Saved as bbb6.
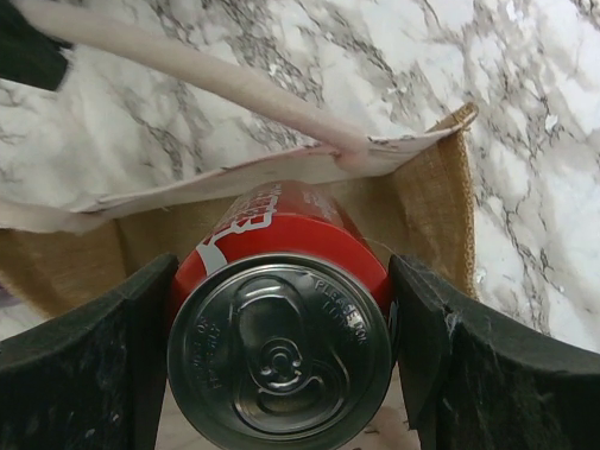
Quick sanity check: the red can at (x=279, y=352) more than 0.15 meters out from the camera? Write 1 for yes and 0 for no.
0
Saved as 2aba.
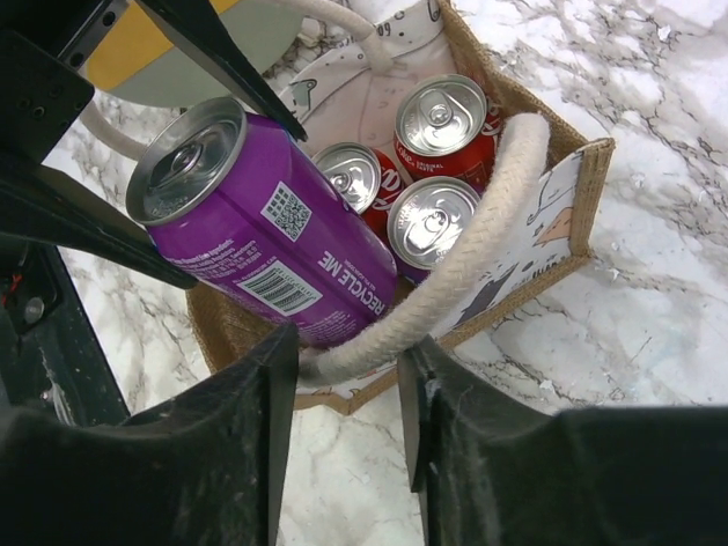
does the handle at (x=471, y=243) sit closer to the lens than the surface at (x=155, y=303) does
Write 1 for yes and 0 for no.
1
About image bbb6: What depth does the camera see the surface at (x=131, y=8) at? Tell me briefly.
Approximately 0.334 meters.
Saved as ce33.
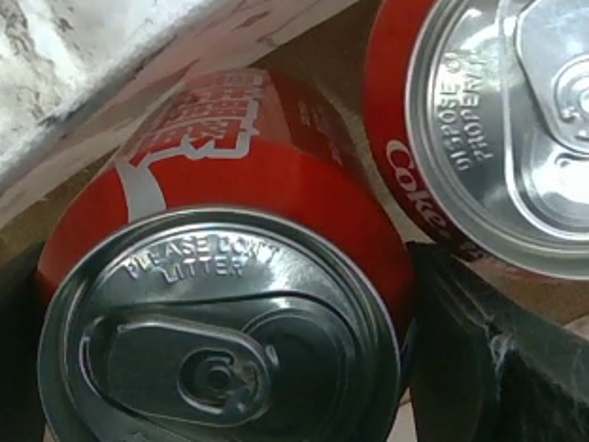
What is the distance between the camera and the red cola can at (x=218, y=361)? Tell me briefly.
Roughly 0.111 meters.
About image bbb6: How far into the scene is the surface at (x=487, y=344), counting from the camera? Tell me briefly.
Depth: 0.077 meters.
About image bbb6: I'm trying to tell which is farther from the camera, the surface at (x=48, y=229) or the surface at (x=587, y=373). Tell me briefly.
The surface at (x=48, y=229) is more distant.
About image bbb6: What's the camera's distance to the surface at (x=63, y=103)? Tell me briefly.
Depth: 0.335 meters.
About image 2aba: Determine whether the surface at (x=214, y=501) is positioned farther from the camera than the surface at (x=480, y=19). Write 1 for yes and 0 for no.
0
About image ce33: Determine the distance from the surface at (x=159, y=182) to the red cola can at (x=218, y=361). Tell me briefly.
Looks like 0.028 meters.
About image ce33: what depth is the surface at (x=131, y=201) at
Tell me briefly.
Roughly 0.110 meters from the viewpoint.
